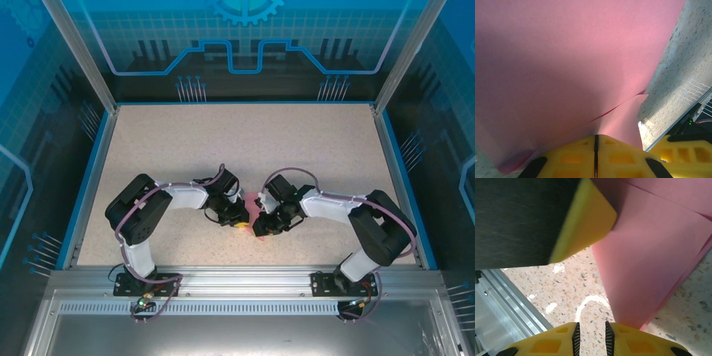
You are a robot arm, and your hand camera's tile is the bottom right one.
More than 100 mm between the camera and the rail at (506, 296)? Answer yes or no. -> yes
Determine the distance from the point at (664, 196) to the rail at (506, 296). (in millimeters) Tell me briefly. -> Estimated: 253 mm.
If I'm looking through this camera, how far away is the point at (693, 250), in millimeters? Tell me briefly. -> The depth is 72 mm.
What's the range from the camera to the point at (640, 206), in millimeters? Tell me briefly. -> I'd say 79 mm.
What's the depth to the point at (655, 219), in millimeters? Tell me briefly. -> It's roughly 77 mm from the lens.
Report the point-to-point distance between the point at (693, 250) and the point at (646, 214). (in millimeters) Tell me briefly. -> It comes to 26 mm.
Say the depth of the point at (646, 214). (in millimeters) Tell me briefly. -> I'd say 79 mm.
